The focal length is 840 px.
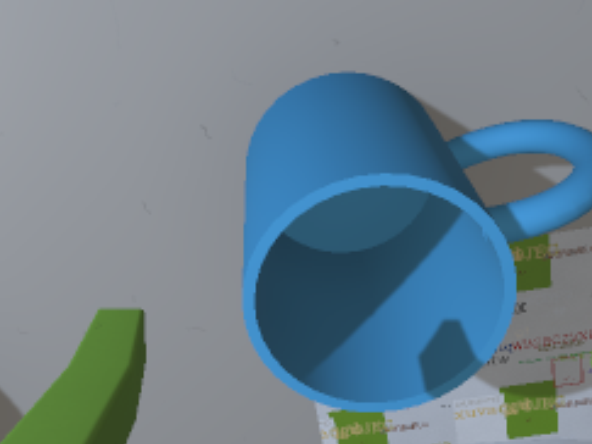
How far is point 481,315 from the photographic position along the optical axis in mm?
220

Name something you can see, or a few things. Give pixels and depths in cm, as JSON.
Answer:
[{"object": "mug", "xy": [388, 254], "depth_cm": 28.5}]

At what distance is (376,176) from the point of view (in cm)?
19.2

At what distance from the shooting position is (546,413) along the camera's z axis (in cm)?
33.2

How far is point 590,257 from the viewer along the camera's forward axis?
11.98 inches

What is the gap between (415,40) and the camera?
10.60 inches

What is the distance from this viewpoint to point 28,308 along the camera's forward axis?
30.4 centimetres

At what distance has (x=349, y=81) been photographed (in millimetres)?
262
